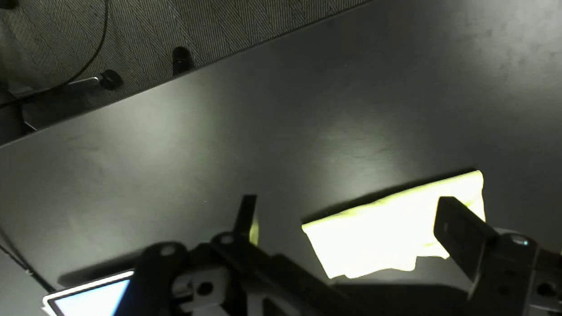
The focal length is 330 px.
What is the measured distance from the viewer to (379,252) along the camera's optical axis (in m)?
0.645

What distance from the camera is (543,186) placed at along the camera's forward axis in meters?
0.554

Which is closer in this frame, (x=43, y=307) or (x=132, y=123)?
(x=132, y=123)

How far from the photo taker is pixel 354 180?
573 mm

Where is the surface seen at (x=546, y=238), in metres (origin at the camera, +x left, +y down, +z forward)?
(-0.497, 0.151, 0.613)

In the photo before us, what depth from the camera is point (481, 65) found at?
458mm

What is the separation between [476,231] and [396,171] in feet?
1.475

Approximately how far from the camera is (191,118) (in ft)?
1.750

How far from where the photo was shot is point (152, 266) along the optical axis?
0.100 meters

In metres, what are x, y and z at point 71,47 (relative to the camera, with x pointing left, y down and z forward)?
(0.797, -0.419, 1.275)

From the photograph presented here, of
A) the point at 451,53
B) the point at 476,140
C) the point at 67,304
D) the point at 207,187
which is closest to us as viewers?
the point at 451,53

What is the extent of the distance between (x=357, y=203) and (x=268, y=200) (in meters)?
0.162

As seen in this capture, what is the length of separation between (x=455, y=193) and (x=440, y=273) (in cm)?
22.3

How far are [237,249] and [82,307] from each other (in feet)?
2.763

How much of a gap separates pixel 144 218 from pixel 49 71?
1.039 m

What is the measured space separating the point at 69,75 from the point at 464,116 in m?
1.421

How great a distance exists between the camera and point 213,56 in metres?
1.250

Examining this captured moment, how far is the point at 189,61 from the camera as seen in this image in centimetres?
123.2

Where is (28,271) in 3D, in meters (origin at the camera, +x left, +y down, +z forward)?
(0.576, 0.259, 0.763)

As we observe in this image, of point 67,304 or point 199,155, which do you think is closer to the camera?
point 199,155

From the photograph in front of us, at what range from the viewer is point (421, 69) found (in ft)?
1.531

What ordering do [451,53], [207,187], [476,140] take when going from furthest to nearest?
[207,187] → [476,140] → [451,53]

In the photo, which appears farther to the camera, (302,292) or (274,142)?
(274,142)
